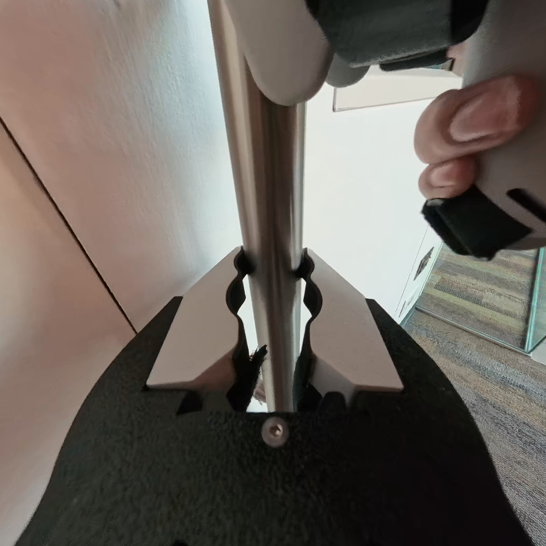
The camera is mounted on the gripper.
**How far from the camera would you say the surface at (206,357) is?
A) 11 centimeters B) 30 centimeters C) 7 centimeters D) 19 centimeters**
C

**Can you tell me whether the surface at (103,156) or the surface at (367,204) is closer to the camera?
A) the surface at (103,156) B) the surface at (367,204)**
A

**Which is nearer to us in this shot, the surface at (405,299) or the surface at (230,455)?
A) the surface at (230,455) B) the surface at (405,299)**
A

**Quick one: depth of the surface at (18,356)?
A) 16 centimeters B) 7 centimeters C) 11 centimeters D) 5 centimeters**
C

